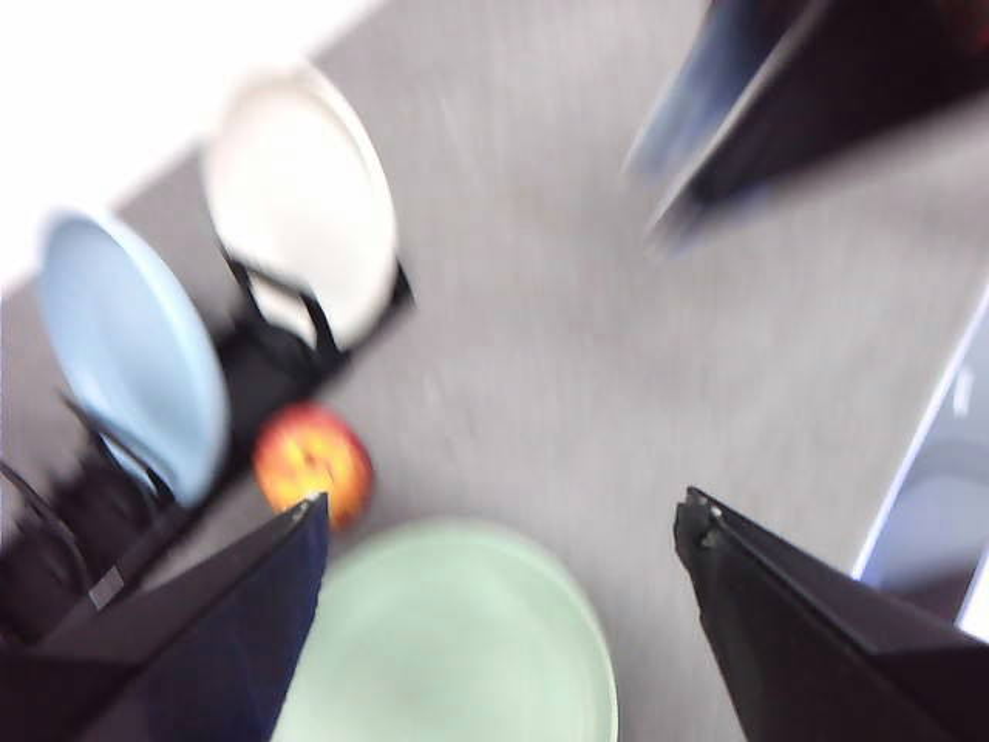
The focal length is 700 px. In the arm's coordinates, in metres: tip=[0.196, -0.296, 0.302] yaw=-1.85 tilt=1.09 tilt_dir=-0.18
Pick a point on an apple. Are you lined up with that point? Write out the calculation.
Apple: at (312, 461)
Where the gripper would land if lowered straight down: below the picture
Gap right in the picture ~ -0.164 m
Gap up in the picture ~ 0.178 m
Picture right, in the arm's axes = (cos(yaw), sin(yaw)) = (cos(-1.85), sin(-1.85)) = (-0.276, -0.961)
Picture up, in the arm's axes = (-sin(yaw), cos(yaw)) = (0.961, -0.276)
Move = gap right * picture right + gap up * picture up = -0.164 * (-0.276, -0.961) + 0.178 * (0.961, -0.276) = (0.216, 0.108) m
Target = tip + move = (0.196, -0.296) + (0.216, 0.108) = (0.412, -0.188) m
Length of the move = sqrt(0.216**2 + 0.108**2) = 0.241 m
Lined up (within 0.02 m)? 0.241 >= 0.02, so no
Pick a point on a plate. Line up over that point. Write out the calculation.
Plate: at (450, 640)
Where the gripper would land if lowered straight down: below the picture
Gap right in the picture ~ -0.089 m
Gap up in the picture ~ 0.087 m
Picture right, in the arm's axes = (cos(yaw), sin(yaw)) = (cos(-1.85), sin(-1.85)) = (-0.276, -0.961)
Picture up, in the arm's axes = (-sin(yaw), cos(yaw)) = (0.961, -0.276)
Move = gap right * picture right + gap up * picture up = -0.089 * (-0.276, -0.961) + 0.087 * (0.961, -0.276) = (0.108, 0.062) m
Target = tip + move = (0.196, -0.296) + (0.108, 0.062) = (0.304, -0.234) m
Length of the move = sqrt(0.108**2 + 0.062**2) = 0.125 m
Lined up before moving (within 0.02 m)? 0.125 >= 0.02, so no
